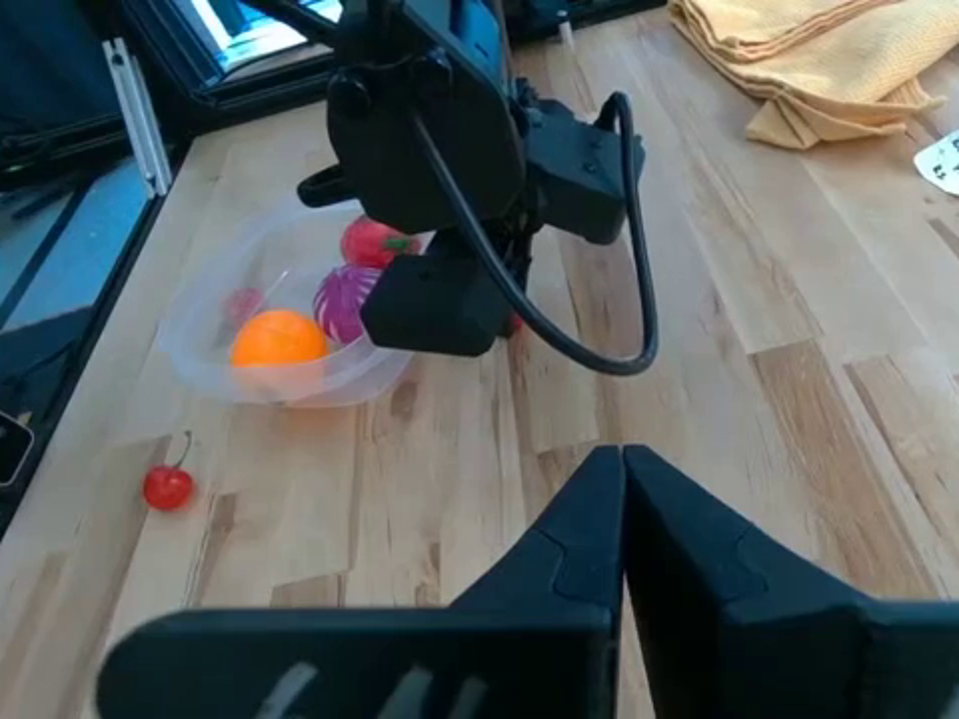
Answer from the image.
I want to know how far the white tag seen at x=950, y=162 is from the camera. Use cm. 42.6
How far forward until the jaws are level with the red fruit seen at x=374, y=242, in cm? 32.1
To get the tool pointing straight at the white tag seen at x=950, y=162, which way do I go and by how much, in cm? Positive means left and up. -24.3, +2.9
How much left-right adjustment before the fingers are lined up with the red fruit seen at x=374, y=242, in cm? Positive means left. +13.3
